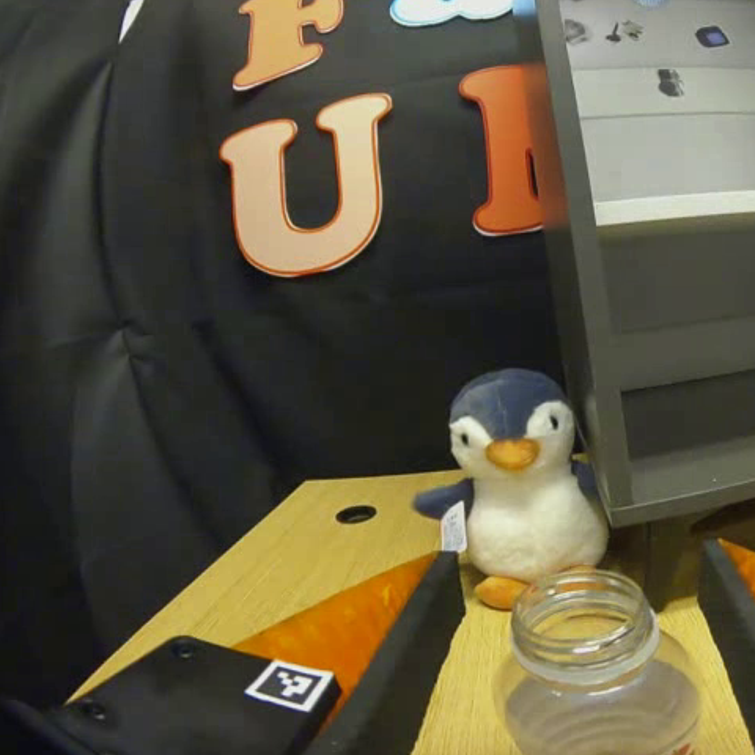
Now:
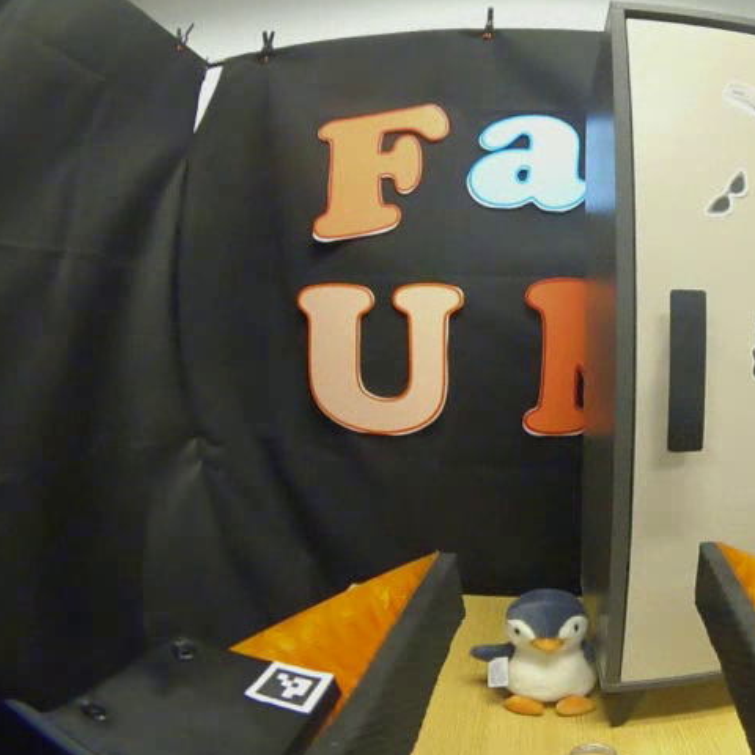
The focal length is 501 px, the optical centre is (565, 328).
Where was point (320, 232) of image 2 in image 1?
[239, 82]
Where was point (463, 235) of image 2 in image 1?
[389, 54]
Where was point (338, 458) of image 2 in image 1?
[273, 321]
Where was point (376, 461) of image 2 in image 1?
[313, 311]
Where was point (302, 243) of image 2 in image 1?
[223, 98]
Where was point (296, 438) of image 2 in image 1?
[227, 310]
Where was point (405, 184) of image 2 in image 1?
[325, 25]
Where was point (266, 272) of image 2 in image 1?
[187, 138]
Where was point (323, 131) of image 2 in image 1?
[243, 7]
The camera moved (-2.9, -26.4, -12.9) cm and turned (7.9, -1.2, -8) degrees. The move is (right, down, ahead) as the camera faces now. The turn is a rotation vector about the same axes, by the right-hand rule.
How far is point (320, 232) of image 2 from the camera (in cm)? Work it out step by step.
Match in image 1: (239, 82)
Lens distortion: too large to triangulate
Depth ≈ 87.6 cm
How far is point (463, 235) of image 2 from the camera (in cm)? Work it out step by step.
Match in image 1: (389, 54)
Lens distortion: too large to triangulate
Depth ≈ 89.9 cm
